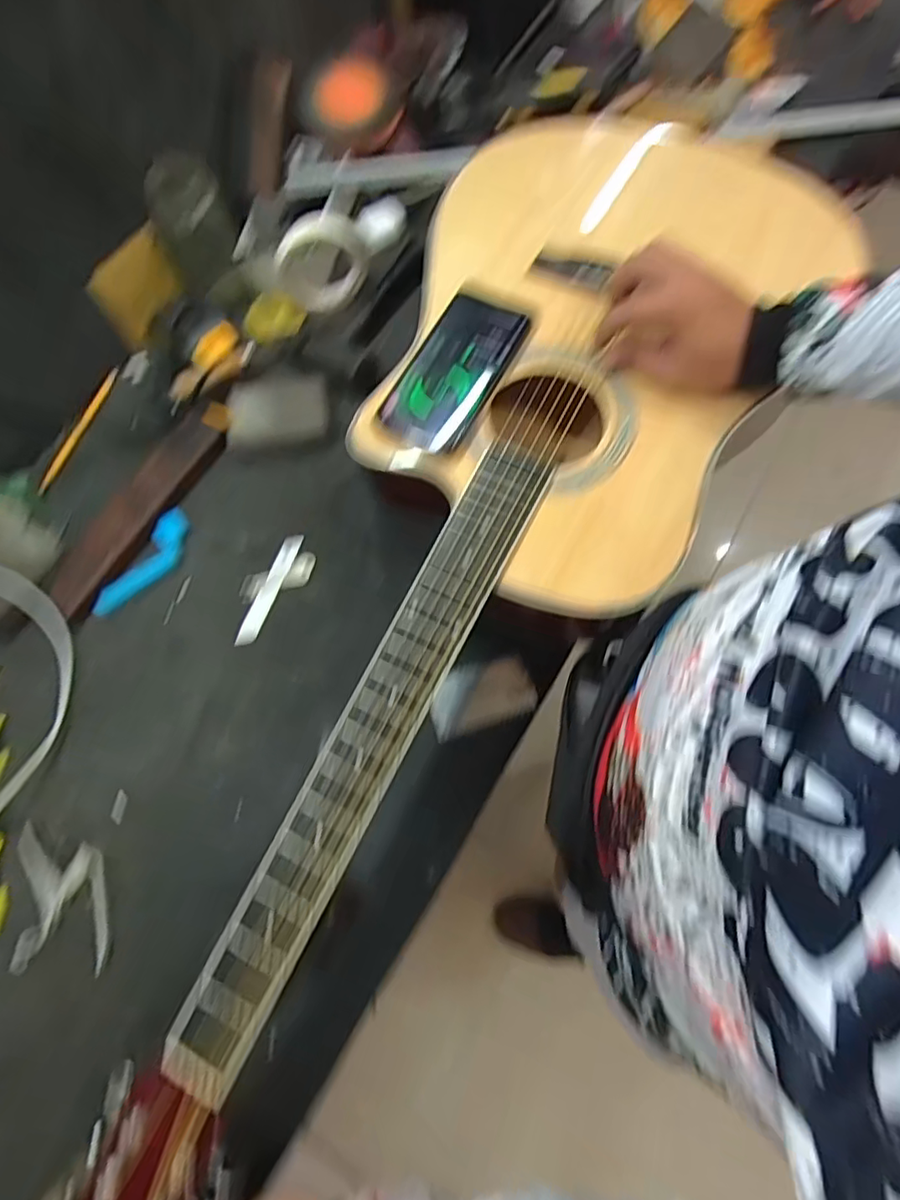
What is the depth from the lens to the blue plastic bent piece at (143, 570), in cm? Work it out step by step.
Opposite edges: (182, 510), (96, 617)
Actual size parallel to the image plane ≈ 13.3 cm
Apparent size = √((182 − 96)² + (617 − 510)²) = 137 px
Focal length ≈ 570 px
Distance from the camera = focal length × actual size / apparent size = 570 × 13.3 / 137 = 55.3 cm
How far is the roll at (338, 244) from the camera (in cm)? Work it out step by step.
Opposite edges: (321, 210), (321, 315)
Actual size parallel to the image plane ≈ 11.5 cm
Apparent size = 315 − 210 = 105 px
Distance from the camera = focal length × actual size / apparent size = 570 × 11.5 / 105 = 62.4 cm
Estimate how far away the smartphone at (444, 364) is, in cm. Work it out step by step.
Opposite edges: (499, 306), (407, 447)
Actual size parallel to the image plane ≈ 14.2 cm
Apparent size = √((499 − 407)² + (447 − 306)²) = 168 px
Distance from the camera = focal length × actual size / apparent size = 570 × 14.2 / 168 = 48.2 cm
